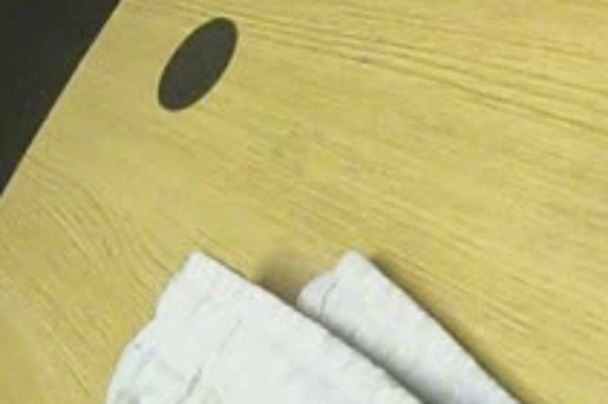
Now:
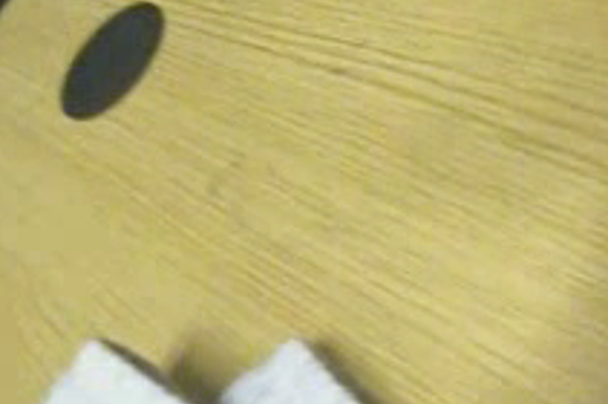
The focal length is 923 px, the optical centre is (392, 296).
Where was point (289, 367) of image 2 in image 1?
[350, 269]
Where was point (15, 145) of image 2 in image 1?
[121, 133]
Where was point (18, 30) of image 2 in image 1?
[116, 44]
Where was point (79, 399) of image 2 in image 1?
[185, 291]
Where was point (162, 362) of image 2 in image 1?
[250, 273]
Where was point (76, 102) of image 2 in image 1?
[170, 97]
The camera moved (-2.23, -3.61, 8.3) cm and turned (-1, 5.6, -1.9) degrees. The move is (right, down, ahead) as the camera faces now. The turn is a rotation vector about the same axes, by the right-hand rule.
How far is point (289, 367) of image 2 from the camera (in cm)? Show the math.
In image 1: (350, 269)
Lens distortion: too large to triangulate
Depth by eye ≈ 20.3 cm
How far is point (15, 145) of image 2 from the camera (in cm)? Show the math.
In image 1: (121, 133)
Lens distortion: too large to triangulate
Depth by eye ≈ 36.5 cm
